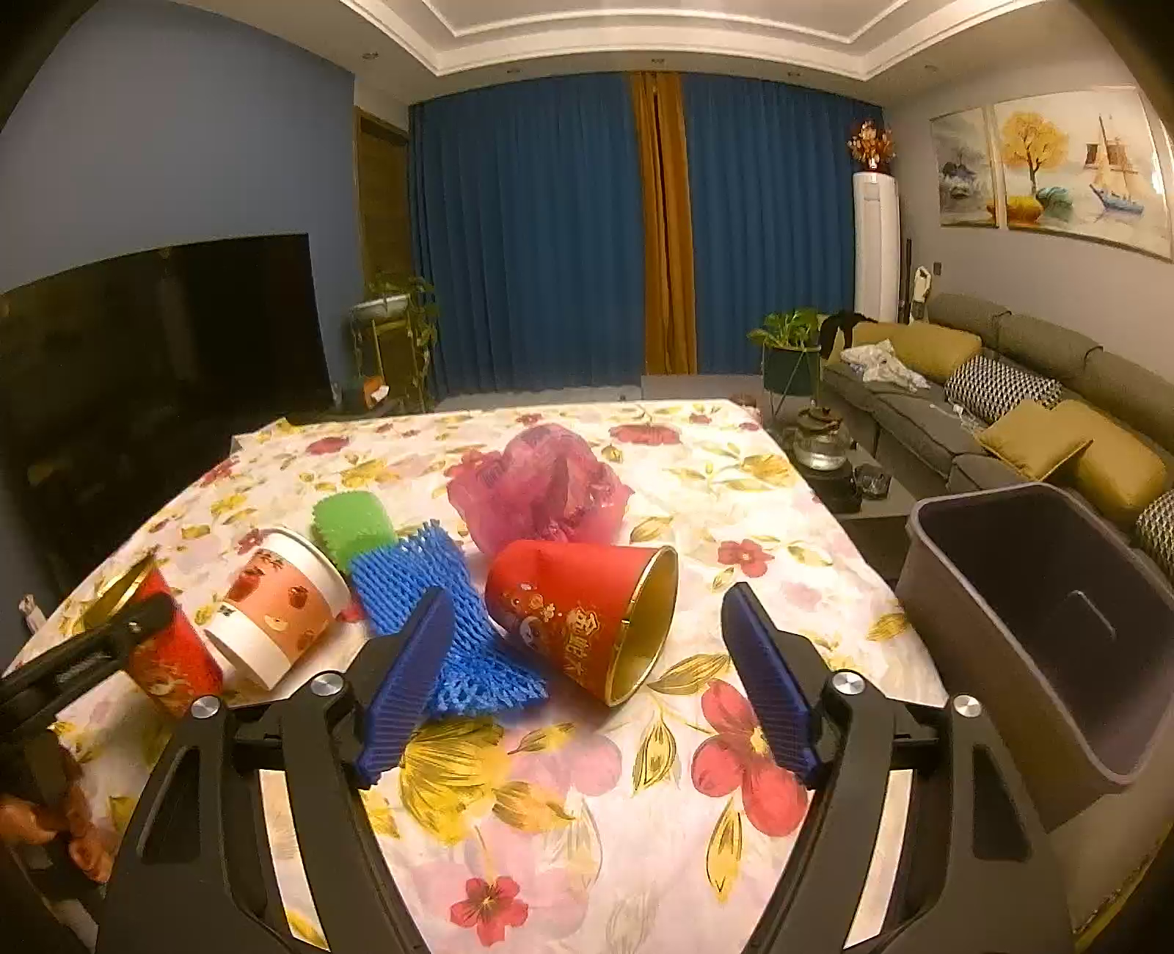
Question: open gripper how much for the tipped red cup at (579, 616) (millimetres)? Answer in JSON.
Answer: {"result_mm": 91}

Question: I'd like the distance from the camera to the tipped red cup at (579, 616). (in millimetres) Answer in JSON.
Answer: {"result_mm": 196}

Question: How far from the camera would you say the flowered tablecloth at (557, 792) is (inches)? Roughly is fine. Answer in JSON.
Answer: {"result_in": 6}

